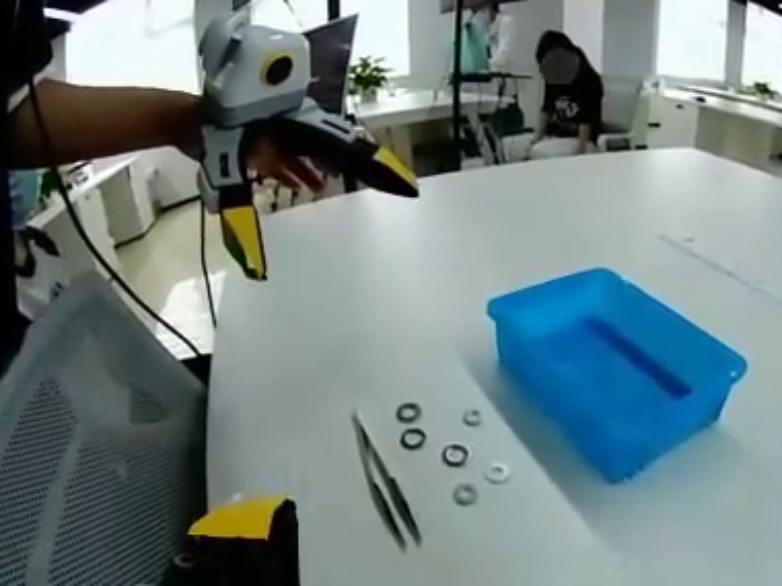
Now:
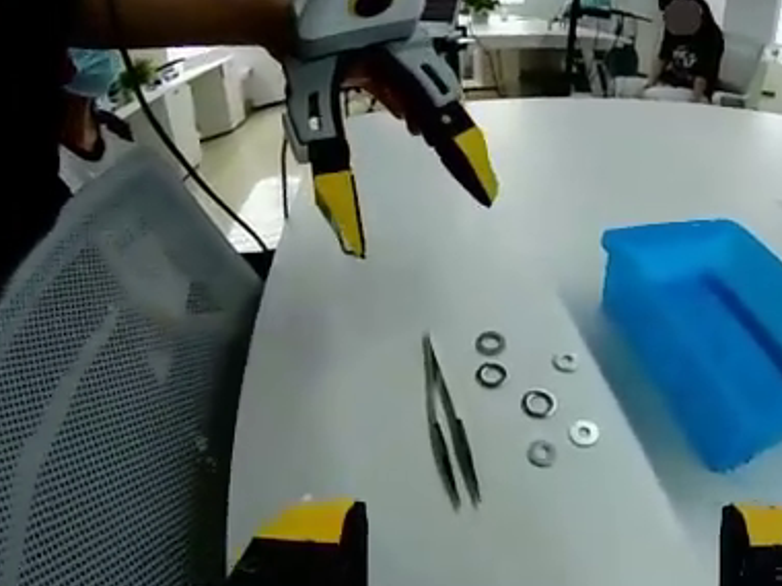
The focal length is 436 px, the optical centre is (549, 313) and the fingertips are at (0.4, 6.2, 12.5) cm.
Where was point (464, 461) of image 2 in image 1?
[403, 510]
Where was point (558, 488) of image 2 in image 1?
[482, 520]
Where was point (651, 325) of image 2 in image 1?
[539, 374]
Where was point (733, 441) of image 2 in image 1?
[624, 456]
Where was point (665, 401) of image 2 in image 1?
[564, 433]
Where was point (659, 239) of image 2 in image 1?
[538, 298]
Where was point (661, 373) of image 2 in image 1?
[556, 411]
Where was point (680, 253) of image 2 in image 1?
[558, 307]
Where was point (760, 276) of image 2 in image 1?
[633, 311]
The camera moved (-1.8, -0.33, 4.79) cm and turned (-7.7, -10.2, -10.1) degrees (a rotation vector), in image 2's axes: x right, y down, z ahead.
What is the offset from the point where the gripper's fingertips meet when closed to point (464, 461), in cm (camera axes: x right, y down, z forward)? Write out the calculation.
Match in image 1: (403, 510)
Lens distortion: too large to triangulate
Depth by eye ≈ 21.1 cm
Right of the camera ≈ -4.3 cm
Down from the camera ≈ 7.5 cm
From the fingertips = (right, down, depth) - fingertips = (-4.3, 7.5, 21.1) - (0.4, 6.2, 12.5) = (-4.7, 1.3, 8.6) cm
Would the fingertips close on that exact spot? no
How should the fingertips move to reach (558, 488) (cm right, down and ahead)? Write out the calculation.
Match in image 1: (482, 520)
Lens distortion: too large to triangulate
Depth by eye ≈ 20.3 cm
Right of the camera ≈ 0.4 cm
Down from the camera ≈ 8.6 cm
From the fingertips = (right, down, depth) - fingertips = (0.4, 8.6, 20.3) - (0.4, 6.2, 12.5) = (0.0, 2.4, 7.8) cm
Would the fingertips close on that exact spot? no
